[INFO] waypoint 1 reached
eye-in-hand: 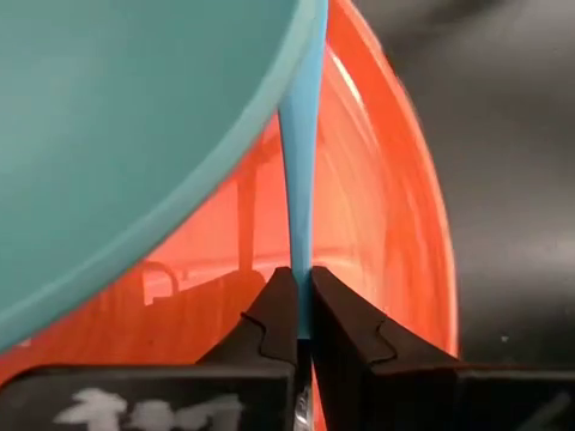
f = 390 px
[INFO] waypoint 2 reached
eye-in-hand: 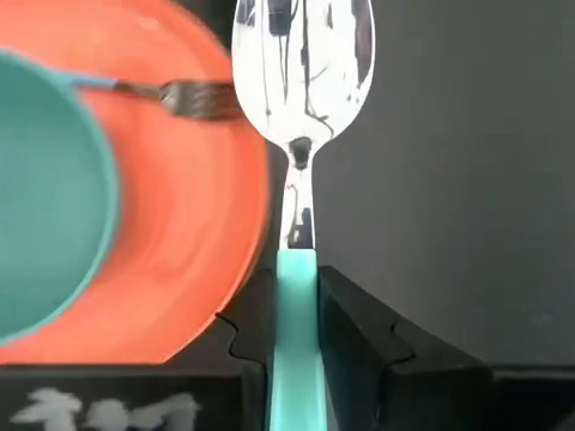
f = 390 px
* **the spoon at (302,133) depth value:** 11 centimeters
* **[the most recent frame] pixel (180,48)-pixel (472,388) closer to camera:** pixel (472,388)
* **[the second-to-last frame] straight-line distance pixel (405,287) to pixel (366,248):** 2 centimeters
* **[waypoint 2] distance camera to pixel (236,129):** 25 centimeters
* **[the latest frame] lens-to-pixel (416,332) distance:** 7 centimeters
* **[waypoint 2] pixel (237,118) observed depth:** 25 centimeters
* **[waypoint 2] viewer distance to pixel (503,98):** 29 centimeters
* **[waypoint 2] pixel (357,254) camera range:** 28 centimeters
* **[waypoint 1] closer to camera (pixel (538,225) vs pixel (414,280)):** pixel (414,280)
